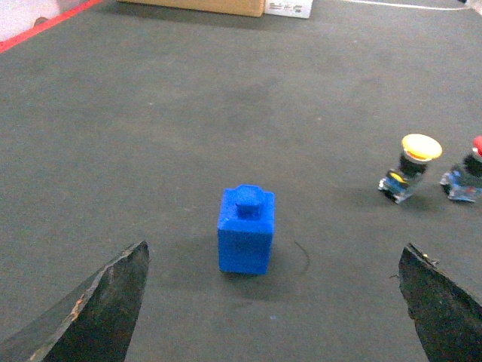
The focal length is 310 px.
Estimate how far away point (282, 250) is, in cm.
31.6
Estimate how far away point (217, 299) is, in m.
0.276
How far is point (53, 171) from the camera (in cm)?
38.3
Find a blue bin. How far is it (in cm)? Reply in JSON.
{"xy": [246, 214], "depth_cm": 25.1}
